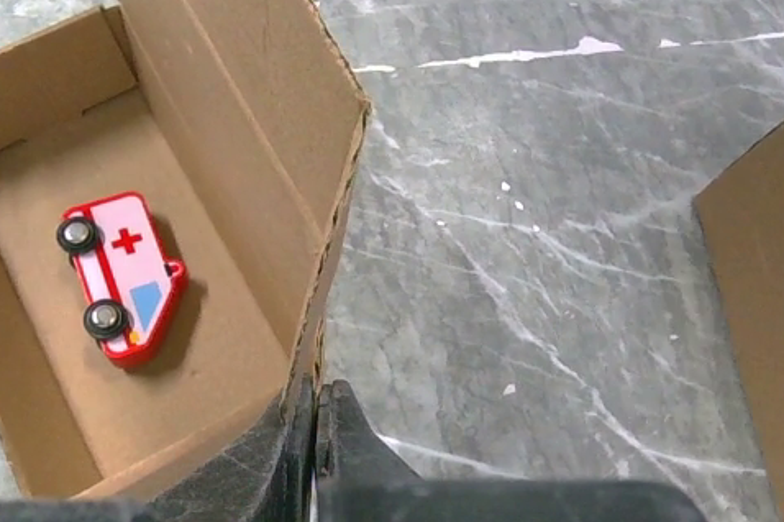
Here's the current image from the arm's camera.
Q1. Would cropping away the left half of the photo leave the red toy ambulance at 133,286 in it?
A1. No

Q2. Pushing the red toy ambulance at 133,286 from its left side in the image, would it travel toward the edge or the middle of the photo?
A2. The middle

